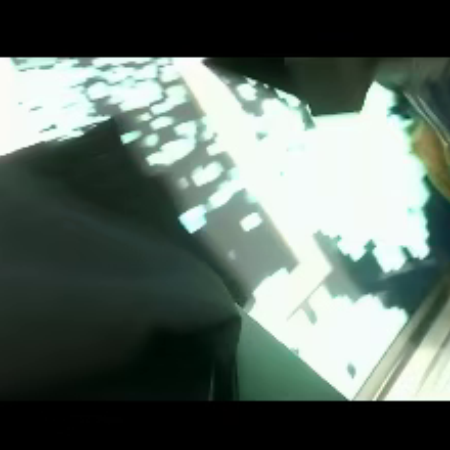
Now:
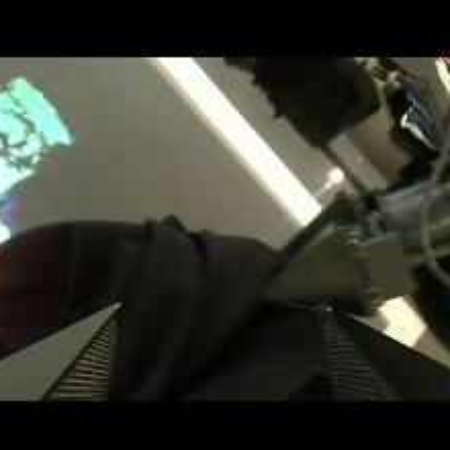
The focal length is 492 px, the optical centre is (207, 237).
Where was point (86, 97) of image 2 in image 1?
out of view
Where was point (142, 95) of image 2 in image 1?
out of view
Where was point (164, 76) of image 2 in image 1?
out of view
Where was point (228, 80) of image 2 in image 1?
out of view
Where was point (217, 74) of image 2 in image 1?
out of view
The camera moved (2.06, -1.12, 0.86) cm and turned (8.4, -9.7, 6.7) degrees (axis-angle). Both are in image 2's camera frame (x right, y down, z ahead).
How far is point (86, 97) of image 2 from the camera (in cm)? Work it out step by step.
In image 1: out of view, so can't triangulate
Estimated depth ~ 42.0 cm
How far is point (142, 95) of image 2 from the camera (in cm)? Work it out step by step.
In image 1: out of view, so can't triangulate
Estimated depth ~ 44.2 cm
